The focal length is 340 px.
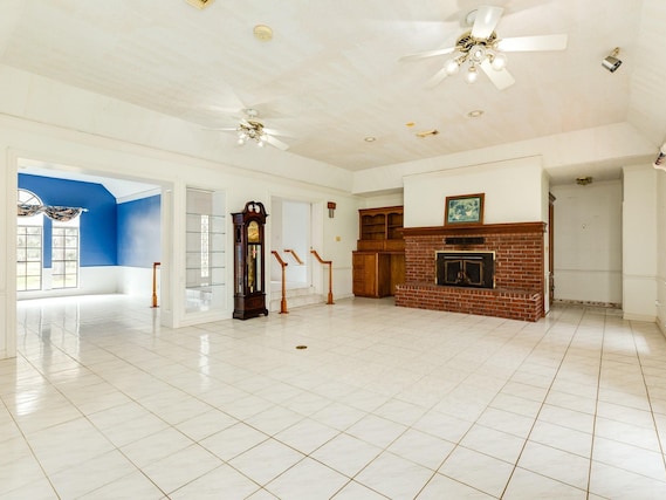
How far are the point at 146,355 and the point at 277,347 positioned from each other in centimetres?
157

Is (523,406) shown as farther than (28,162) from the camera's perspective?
No

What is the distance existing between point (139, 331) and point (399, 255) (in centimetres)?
632

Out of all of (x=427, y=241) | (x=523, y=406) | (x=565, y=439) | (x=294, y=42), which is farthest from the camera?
(x=427, y=241)

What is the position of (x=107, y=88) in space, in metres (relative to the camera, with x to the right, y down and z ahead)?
(-2.78, -2.00, 4.34)

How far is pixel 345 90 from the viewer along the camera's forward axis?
172 inches

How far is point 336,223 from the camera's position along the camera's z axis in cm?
889

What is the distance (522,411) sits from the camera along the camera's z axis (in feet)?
8.72

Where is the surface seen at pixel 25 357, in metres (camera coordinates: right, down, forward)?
(-3.68, 1.29, 4.25)

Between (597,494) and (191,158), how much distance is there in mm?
6288

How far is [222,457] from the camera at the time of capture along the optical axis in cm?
215

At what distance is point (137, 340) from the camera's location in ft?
16.5

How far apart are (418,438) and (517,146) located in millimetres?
5957

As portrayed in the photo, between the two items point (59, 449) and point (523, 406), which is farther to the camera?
point (523, 406)

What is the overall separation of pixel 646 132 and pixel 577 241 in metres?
3.18

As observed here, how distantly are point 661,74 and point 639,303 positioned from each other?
4.29 m

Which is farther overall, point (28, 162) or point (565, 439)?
point (28, 162)

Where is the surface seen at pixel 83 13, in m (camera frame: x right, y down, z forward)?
(-2.12, -2.02, 3.01)

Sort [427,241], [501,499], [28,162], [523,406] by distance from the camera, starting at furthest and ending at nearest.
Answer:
[427,241]
[28,162]
[523,406]
[501,499]

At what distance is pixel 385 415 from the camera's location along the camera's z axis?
8.69ft

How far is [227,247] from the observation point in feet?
21.2

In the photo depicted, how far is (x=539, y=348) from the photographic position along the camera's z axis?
4.32 metres

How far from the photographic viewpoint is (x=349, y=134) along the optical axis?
5.97 m
